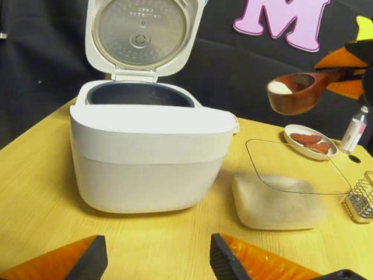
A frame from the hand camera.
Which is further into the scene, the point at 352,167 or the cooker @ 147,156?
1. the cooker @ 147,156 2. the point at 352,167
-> 2. the point at 352,167
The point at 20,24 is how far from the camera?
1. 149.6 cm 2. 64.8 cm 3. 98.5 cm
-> 2. 64.8 cm
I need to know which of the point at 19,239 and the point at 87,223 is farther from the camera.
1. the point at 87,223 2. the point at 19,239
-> 1. the point at 87,223
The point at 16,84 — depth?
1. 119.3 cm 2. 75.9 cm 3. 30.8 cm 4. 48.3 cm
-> 2. 75.9 cm
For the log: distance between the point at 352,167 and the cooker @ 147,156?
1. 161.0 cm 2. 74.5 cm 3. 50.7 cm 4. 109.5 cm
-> 2. 74.5 cm
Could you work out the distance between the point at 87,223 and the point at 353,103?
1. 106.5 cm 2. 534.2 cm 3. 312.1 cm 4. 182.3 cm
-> 1. 106.5 cm
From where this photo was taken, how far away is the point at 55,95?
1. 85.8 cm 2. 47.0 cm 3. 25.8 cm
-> 1. 85.8 cm
